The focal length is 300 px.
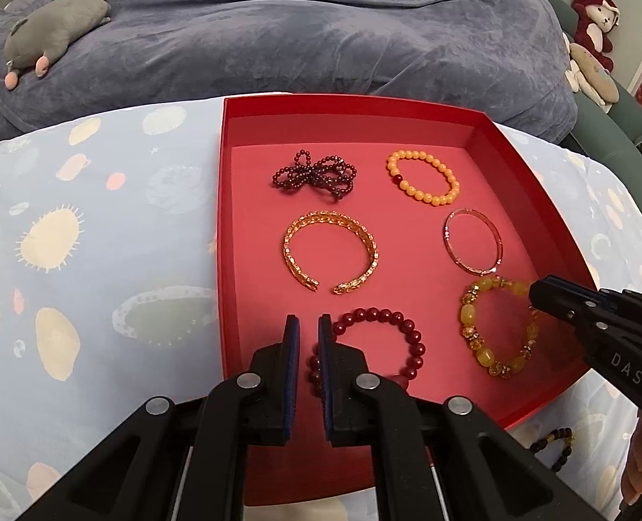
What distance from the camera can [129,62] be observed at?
469 millimetres

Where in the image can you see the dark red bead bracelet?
(371, 348)

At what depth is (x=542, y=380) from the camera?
0.512ft

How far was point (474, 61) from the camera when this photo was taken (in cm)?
62.8

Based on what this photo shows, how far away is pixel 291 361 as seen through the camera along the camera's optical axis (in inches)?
3.59

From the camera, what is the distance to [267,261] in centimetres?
17.8

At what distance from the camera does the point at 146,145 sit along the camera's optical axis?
0.717 ft

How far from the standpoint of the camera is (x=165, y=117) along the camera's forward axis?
0.24 metres

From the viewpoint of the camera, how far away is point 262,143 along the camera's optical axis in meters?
0.23

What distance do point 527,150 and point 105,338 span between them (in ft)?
1.58

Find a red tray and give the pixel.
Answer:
(223,222)

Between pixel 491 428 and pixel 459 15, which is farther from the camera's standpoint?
pixel 459 15

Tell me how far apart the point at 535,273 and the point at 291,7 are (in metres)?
0.85

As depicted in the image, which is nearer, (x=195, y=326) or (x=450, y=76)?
(x=195, y=326)

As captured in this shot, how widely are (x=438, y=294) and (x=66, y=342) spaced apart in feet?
0.77

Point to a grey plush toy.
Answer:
(56, 28)

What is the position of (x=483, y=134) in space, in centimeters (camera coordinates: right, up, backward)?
(16.1, 12.0, -24.1)

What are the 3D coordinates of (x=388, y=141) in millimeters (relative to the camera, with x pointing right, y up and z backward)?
(62, 107, -251)

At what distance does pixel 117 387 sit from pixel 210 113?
0.25 metres

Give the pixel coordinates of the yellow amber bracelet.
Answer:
(496, 328)

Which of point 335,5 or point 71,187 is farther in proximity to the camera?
point 335,5
